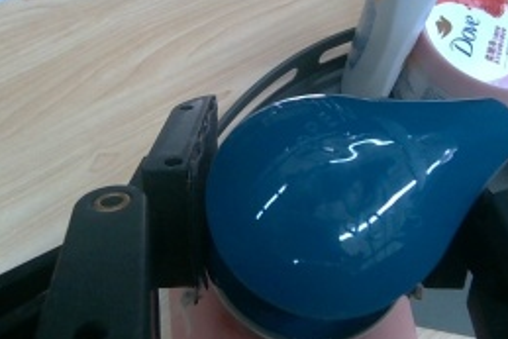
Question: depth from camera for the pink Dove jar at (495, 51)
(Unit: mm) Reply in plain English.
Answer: Somewhere near 254 mm.

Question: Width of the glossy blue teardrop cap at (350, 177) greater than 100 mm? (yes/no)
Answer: No.

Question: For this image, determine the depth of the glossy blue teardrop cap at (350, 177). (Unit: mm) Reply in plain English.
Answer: Approximately 73 mm.

